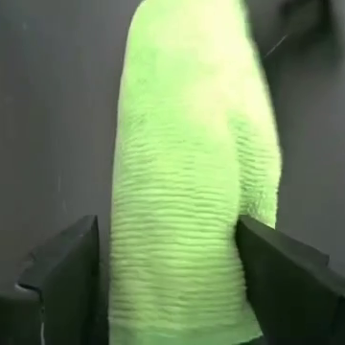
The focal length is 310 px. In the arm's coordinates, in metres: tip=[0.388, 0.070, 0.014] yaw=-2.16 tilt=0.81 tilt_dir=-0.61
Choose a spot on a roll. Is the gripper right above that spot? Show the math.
Roll: at (185, 173)
Going straight down, the gripper lands at: (168, 226)
Gap right in the image ≈ 0.004 m
Gap up in the image ≈ 0.014 m
Image right, in the arm's axes = (cos(yaw), sin(yaw)) = (cos(-2.16), sin(-2.16)) = (-0.556, -0.831)
Image up, in the arm's axes = (-sin(yaw), cos(yaw)) = (0.831, -0.556)
Move = gap right × image right + gap up × image up = 0.004 × (-0.556, -0.831) + 0.014 × (0.831, -0.556) = (0.009, -0.011) m
Goal = tip + move = (0.388, 0.070) + (0.009, -0.011) = (0.397, 0.059) m
Distance to move = √(0.009² + (-0.011)²) = 0.014 m
Lined up (within 0.02 m)? 0.014 < 0.02, so yes
